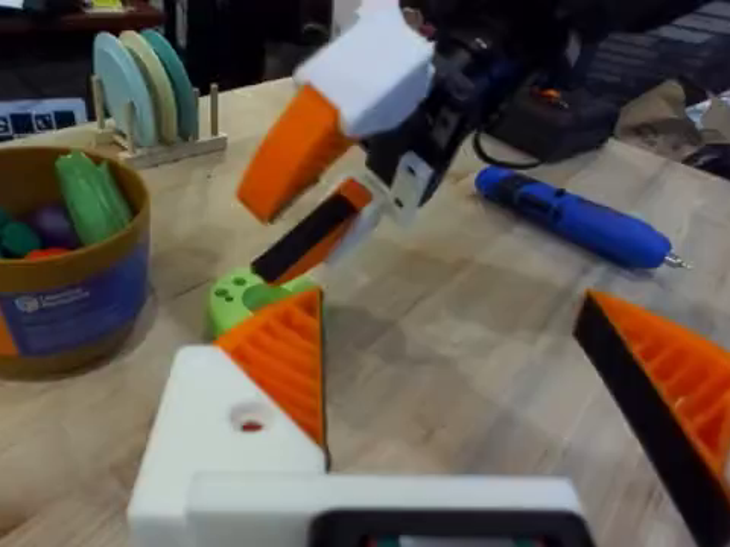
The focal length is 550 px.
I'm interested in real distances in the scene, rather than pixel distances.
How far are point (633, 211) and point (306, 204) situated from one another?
1.326 ft

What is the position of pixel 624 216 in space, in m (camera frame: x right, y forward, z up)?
(0.253, 0.564, 0.056)

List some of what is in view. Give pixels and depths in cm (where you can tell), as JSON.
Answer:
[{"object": "orange ribbed wedge", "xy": [285, 357], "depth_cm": 13.1}, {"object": "screwdriver", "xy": [572, 216], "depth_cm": 57.9}, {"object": "bucket", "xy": [26, 259]}]

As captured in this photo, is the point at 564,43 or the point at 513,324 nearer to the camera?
the point at 564,43

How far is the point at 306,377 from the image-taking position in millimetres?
125

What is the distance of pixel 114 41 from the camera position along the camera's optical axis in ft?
1.716

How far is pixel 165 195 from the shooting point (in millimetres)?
533

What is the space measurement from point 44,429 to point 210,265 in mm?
188

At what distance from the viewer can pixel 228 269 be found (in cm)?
45.6

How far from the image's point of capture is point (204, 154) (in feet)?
2.022

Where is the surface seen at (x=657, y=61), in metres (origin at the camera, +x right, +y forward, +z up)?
(0.787, 1.564, 0.572)

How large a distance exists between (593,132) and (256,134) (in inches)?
18.88

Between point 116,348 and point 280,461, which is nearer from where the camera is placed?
point 280,461

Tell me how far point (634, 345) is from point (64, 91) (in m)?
1.618

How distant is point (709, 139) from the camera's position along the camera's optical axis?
148.0cm

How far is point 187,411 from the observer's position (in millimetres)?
109

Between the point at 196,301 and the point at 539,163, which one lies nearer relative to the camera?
the point at 196,301

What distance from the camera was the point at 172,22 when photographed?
8.551ft
